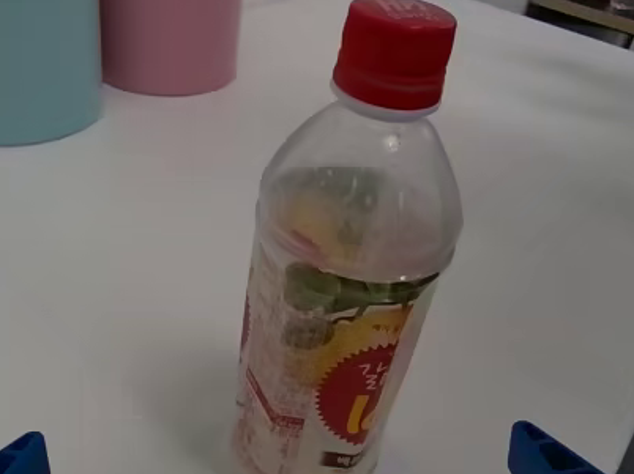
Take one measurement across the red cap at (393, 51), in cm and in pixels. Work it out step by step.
True size ≈ 2.8 cm
Opposite edges: (342, 40), (445, 64)
Size in pixels = √((445 - 342)² + (64 - 40)²) = 106 px
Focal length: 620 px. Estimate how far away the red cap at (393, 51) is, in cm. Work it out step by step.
Depth = focal length × true size / size in pixels = 620 × 2.8 / 106 = 16.4 cm
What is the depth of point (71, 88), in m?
0.483
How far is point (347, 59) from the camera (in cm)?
17.0
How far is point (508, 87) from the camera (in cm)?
69.3
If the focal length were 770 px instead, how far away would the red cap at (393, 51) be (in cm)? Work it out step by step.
Depth = focal length × true size / size in pixels = 770 × 2.8 / 106 = 20.3 cm
